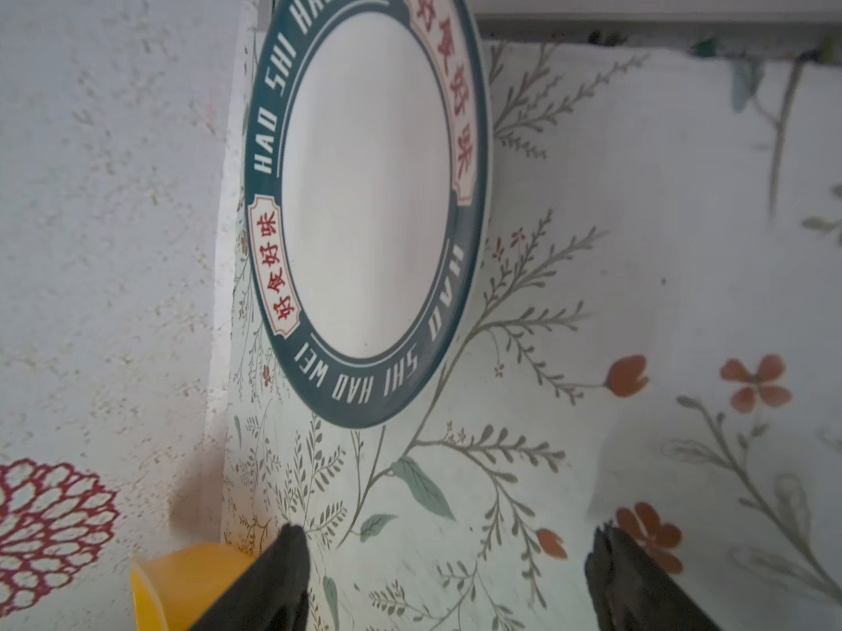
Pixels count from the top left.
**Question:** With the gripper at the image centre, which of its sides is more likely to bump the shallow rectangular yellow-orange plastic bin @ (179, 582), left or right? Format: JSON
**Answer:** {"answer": "left"}

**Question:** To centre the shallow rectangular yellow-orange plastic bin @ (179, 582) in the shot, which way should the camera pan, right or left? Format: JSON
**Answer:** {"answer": "left"}

